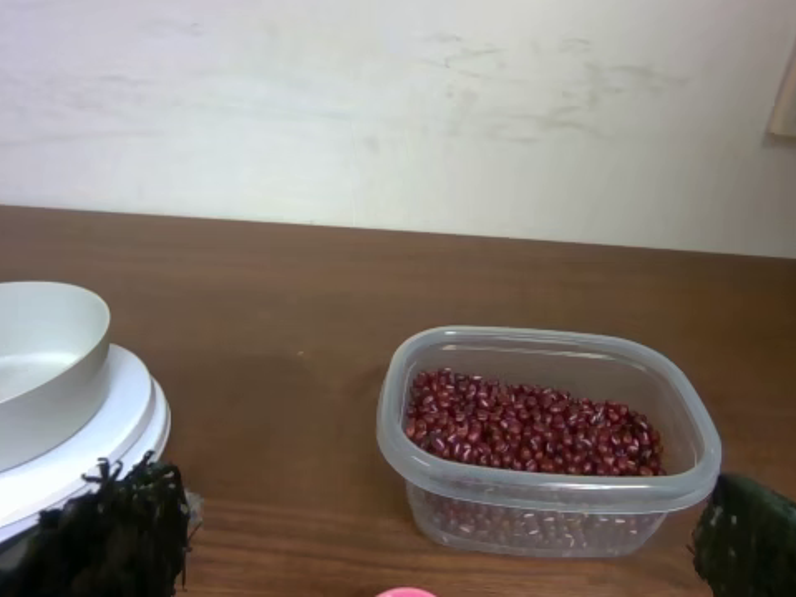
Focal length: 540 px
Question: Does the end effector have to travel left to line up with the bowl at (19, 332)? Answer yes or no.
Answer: Yes

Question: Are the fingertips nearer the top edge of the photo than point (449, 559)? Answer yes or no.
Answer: Yes.

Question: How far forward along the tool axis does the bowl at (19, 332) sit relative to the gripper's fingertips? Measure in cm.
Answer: Looks like 20.0cm.

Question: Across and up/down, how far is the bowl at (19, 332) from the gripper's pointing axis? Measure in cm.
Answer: It's 25.3cm to the left and 7.6cm down.

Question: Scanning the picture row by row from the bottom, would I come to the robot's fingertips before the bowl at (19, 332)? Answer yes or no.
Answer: Yes.

